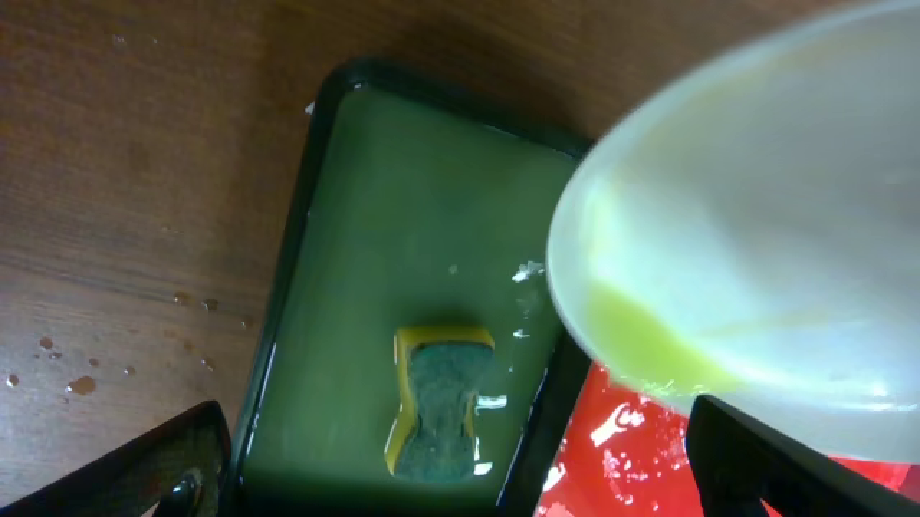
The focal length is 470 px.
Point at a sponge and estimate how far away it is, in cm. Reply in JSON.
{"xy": [442, 352], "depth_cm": 26.7}
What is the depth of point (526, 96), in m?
0.28
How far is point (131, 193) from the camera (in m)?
0.24
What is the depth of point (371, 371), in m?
0.28
